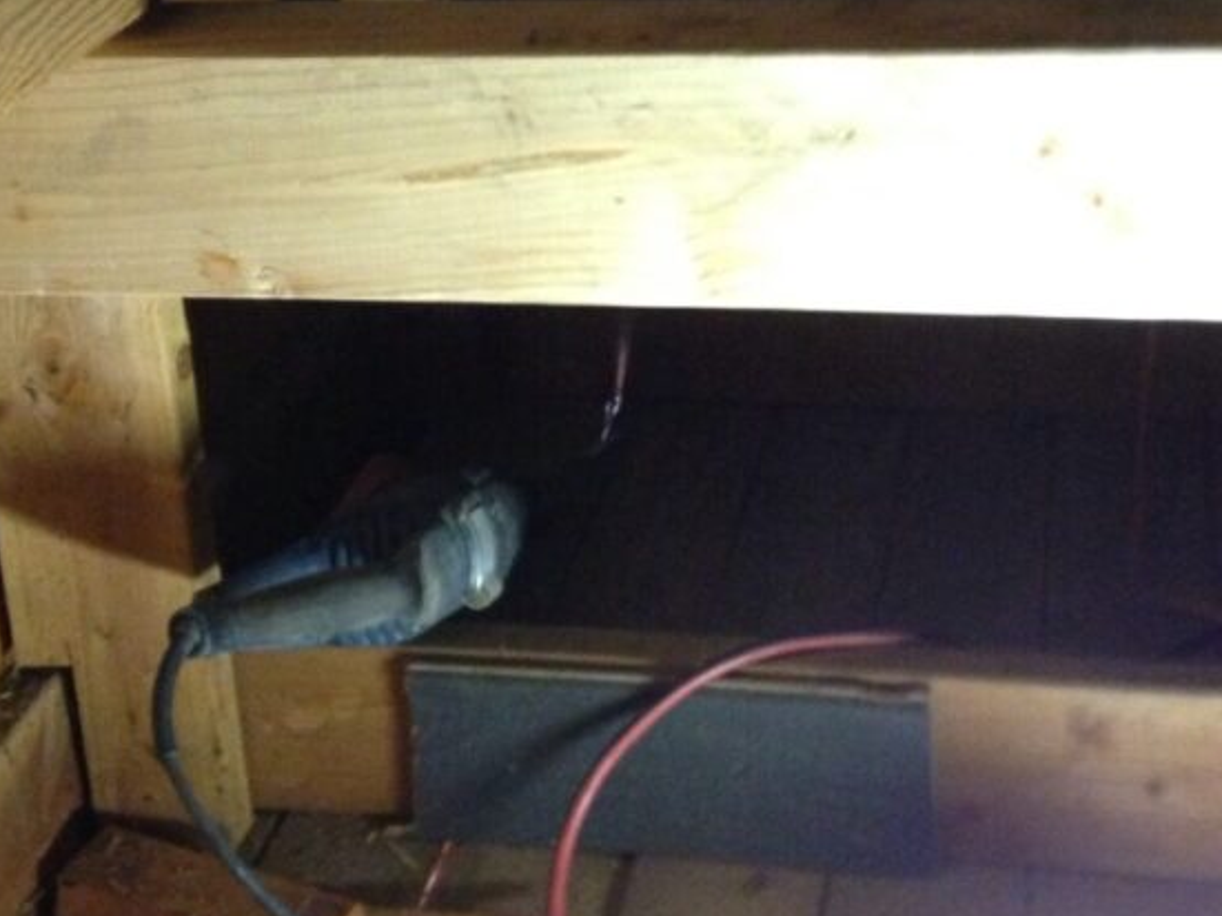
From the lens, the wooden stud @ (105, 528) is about 2.11 metres away.
